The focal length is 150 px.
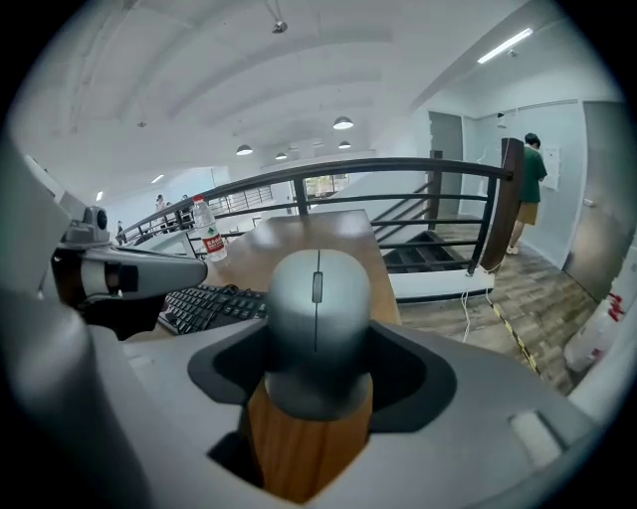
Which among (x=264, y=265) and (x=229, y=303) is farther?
(x=264, y=265)

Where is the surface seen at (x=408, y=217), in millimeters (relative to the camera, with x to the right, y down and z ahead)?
(1440, -534, 2202)

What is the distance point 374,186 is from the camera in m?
2.15

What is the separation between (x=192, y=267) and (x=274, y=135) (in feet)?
22.72

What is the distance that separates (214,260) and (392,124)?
4871 millimetres

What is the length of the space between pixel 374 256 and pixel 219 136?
673.1 cm

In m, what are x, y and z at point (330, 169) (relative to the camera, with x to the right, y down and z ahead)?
(0.069, -0.486, 0.841)

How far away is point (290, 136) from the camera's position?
17.016 feet

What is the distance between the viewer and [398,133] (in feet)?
9.73

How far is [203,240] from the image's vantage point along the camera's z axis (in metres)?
0.42

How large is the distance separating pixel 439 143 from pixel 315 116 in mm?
4268

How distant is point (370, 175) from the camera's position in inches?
83.66

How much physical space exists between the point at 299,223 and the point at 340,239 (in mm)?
314

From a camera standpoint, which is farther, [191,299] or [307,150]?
[307,150]

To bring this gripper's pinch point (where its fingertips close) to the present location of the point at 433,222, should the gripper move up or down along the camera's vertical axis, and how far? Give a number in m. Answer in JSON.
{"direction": "up", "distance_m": 0.252}

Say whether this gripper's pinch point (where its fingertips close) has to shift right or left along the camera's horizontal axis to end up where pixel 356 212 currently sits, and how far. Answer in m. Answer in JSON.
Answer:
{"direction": "right", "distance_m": 0.209}

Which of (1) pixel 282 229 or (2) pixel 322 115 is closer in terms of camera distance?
(1) pixel 282 229

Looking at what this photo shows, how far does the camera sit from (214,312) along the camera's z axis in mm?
216

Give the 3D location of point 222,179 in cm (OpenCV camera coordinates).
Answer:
(-400.0, -292.2, 524.5)

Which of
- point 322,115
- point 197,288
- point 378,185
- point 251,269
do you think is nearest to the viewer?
point 197,288

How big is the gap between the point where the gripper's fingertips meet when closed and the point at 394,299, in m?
0.19

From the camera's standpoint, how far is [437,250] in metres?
1.77

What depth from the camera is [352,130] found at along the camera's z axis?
4.95 metres

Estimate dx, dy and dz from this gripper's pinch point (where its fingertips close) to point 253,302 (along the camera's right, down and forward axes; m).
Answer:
(-0.102, 0.033, 0.121)

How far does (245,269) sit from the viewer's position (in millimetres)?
392

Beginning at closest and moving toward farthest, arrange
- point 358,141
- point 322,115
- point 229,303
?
1. point 229,303
2. point 322,115
3. point 358,141

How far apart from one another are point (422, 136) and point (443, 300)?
333.6 centimetres
